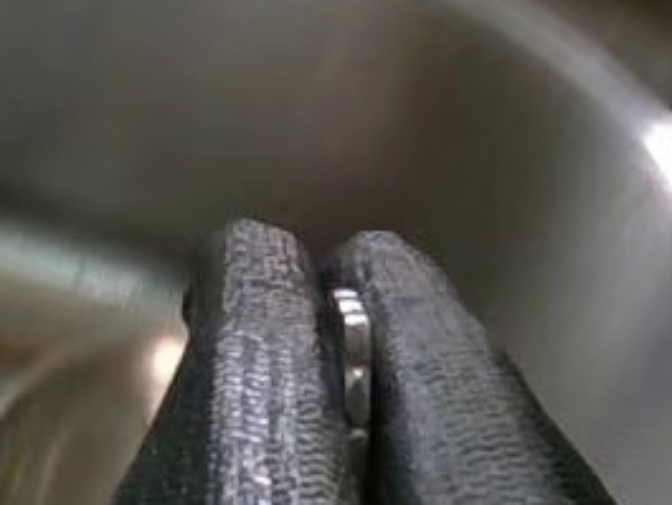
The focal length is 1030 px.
**Question:** Where along the depth axis is the spoon near (353, 354), counting from the camera (cm)? Answer in a sentence.
**Answer:** The z-distance from the camera to the spoon near (353, 354) is 7.9 cm.

**Question:** Check whether the point at (57, 326) lies at a greater depth than the point at (566, 452).
**Answer:** yes

**Question:** Estimate the distance that separates the point at (57, 326) and the spoon near (353, 354). Answer in cm. Answer in a sentence.
**Answer:** distance from the point at (57, 326) to the spoon near (353, 354) is roughly 39.2 cm

**Question:** Which has more distance from the camera: the point at (178, 468) or the point at (95, 211)? Answer in a sentence.
**Answer:** Out of the point at (95, 211) and the point at (178, 468), the one further from the camera is the point at (95, 211).

**Question:** Would you say the point at (277, 333) sits under 5.3 cm away from the camera?
**Answer:** no

